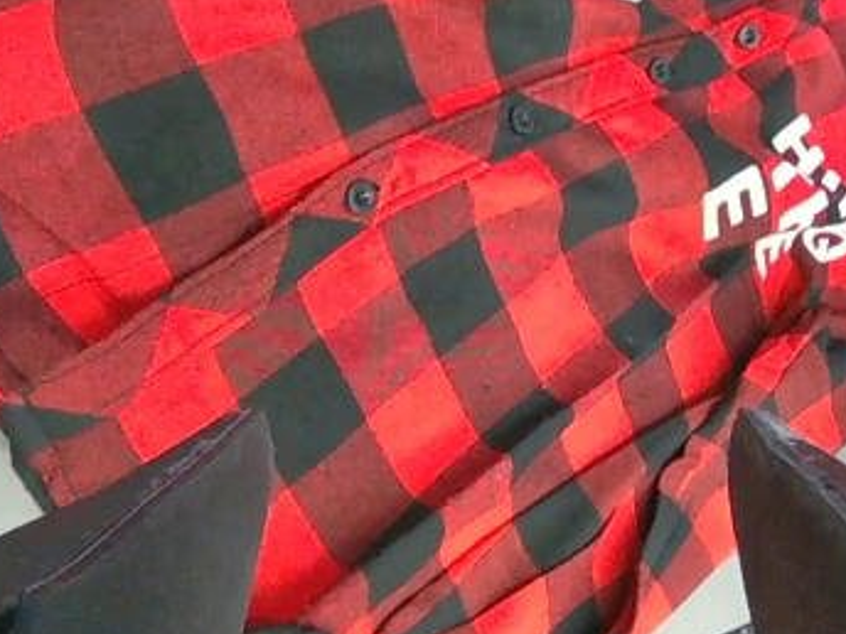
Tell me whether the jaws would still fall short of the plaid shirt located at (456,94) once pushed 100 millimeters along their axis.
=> Yes.
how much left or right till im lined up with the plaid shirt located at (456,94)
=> Estimate: 16 millimeters left.
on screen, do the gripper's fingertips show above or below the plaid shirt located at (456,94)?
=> The gripper's fingertips appear below the plaid shirt located at (456,94) in the image.
